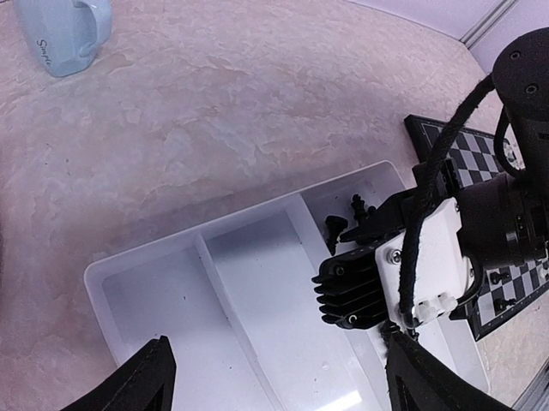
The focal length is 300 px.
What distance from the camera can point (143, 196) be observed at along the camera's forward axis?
0.220 metres

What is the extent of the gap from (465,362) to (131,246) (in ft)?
1.092

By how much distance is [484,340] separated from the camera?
10.83 inches

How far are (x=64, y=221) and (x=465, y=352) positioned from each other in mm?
383

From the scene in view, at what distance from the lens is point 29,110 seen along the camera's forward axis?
8.21 inches

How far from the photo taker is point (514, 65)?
79mm

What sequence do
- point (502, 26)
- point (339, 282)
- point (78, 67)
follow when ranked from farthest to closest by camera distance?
point (502, 26) → point (78, 67) → point (339, 282)

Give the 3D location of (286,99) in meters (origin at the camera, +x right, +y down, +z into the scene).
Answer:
(0.011, -0.112, 0.304)

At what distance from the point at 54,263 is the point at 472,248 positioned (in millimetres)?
274

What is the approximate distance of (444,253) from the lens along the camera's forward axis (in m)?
0.130

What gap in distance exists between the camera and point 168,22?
0.298m

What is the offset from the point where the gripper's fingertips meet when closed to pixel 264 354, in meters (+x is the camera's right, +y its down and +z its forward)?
(-0.009, 0.058, 0.110)

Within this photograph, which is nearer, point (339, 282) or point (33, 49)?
point (339, 282)

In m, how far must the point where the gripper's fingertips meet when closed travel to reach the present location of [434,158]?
0.091

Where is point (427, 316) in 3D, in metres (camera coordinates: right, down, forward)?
(0.067, 0.049, 0.116)

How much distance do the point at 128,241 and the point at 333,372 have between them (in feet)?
0.616

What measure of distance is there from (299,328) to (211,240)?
0.314 ft

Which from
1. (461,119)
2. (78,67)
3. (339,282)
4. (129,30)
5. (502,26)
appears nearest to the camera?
(461,119)

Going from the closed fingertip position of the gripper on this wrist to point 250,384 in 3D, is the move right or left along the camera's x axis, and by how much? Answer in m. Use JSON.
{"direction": "left", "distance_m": 0.019}

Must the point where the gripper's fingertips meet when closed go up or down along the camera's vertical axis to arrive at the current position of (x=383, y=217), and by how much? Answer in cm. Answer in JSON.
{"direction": "up", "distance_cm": 4.3}

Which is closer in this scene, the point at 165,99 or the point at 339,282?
the point at 339,282

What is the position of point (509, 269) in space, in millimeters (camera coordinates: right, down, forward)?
(308, 83, 309)

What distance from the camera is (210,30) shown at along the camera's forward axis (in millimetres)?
313

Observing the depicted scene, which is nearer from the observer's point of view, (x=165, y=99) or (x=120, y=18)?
(x=165, y=99)

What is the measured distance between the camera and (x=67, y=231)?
0.622 ft

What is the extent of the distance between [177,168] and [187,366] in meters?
0.153

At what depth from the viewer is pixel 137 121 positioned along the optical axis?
24.1cm
